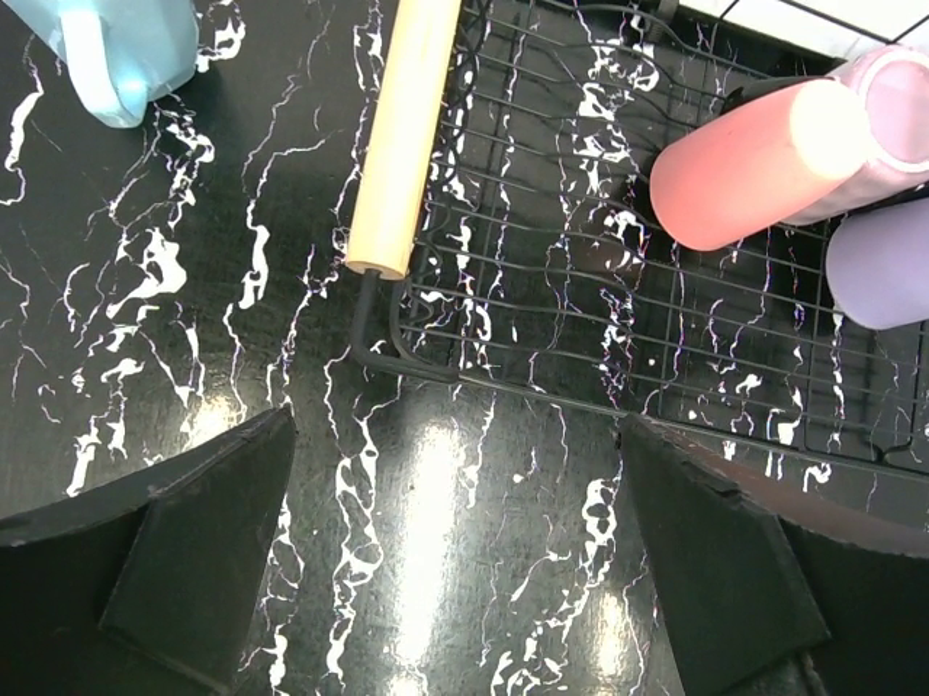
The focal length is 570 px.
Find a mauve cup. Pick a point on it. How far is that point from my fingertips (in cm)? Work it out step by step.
Where the fingertips would meet: at (459, 426), depth ≈ 14.9 cm
Mauve cup: at (878, 250), depth ≈ 36.6 cm
Ahead = object depth - fingertip depth = 36.6 - 14.9 = 21.7 cm
Right of the fingertips ≈ 27.2 cm
Down from the fingertips ≈ -8.7 cm
Straight-line distance = sqrt(ahead^2 + right^2 + down^2) = sqrt(21.7^2 + 27.2^2 + (-8.7)^2) = 35.9 cm
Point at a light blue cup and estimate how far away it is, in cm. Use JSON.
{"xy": [127, 51], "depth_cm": 27.1}
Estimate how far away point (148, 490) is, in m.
0.088
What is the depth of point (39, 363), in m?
0.316
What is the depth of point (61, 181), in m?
0.324
